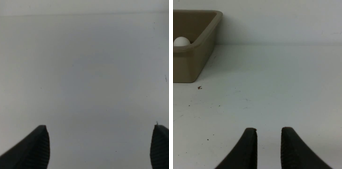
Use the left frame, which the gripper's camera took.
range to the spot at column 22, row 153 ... 0.09 metres.
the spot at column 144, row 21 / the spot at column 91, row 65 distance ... 0.21 metres.
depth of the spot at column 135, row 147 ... 0.26 metres.
